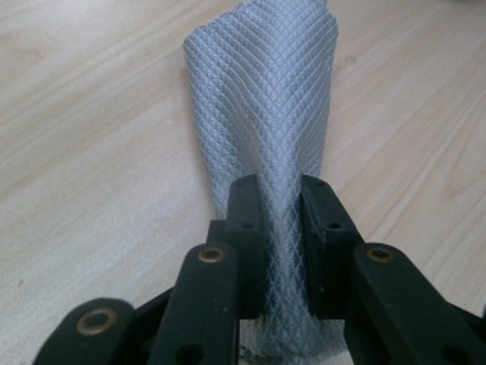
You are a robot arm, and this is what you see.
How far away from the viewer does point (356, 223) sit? 13.9cm
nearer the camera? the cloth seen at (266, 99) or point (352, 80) the cloth seen at (266, 99)
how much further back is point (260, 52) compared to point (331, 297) 3.0cm
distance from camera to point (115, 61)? 15.0cm
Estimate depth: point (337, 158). 14.9cm
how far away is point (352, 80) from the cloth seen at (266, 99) 9.0cm
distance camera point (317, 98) 11.3cm
